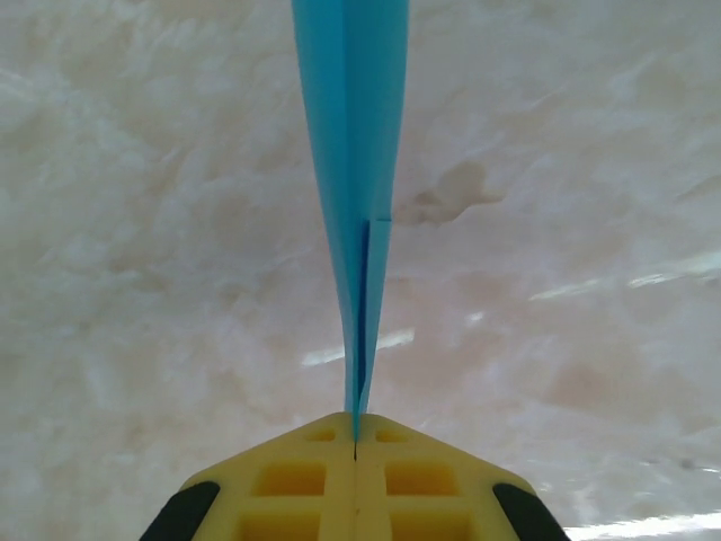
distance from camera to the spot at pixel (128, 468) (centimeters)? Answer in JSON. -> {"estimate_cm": 29.5}
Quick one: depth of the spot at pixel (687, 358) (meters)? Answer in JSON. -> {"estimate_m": 0.202}
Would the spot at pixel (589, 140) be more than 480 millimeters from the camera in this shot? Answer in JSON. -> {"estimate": false}
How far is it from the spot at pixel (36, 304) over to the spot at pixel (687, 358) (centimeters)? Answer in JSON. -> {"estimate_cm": 41.2}
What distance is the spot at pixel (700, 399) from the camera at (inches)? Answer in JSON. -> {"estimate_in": 7.8}
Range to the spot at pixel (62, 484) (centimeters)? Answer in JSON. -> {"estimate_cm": 31.3}
